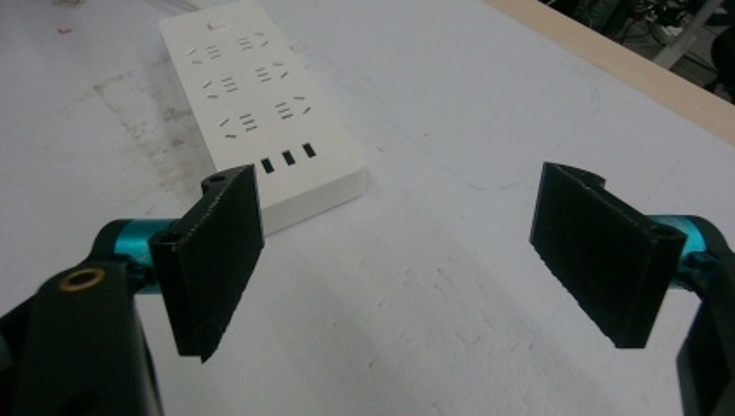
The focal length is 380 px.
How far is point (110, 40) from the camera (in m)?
0.336
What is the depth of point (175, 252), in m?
0.071
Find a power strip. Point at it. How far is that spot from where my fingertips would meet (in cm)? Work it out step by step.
Where the fingertips would meet: at (396, 229), depth ≈ 11.2 cm
Power strip: at (271, 127), depth ≈ 24.8 cm
Forward = object depth - fingertip depth = 24.8 - 11.2 = 13.6 cm
Right of the fingertips ≈ -7.2 cm
Down from the fingertips ≈ -5.9 cm
Total distance = sqrt(forward^2 + right^2 + down^2) = sqrt(13.6^2 + (-7.2)^2 + (-5.9)^2) = 16.5 cm
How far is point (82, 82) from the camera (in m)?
0.305
